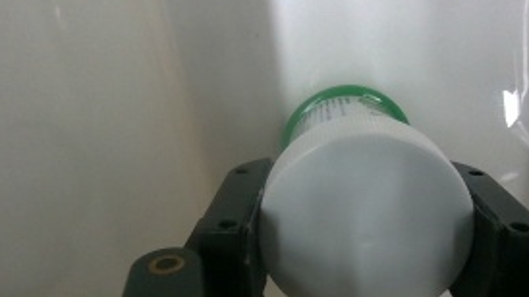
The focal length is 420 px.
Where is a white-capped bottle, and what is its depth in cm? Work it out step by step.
Location: (363, 224)
Opposite edges: (281, 289), (429, 142)
Size in the image = √((429 - 281)² + (289 - 142)²) = 209 px
Real size ≈ 4.1 cm
Distance = focal length × real size / size in the image = 420 × 4.1 / 209 = 8.2 cm
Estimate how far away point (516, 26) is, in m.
0.12
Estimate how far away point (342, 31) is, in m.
0.13
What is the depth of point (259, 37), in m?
0.13
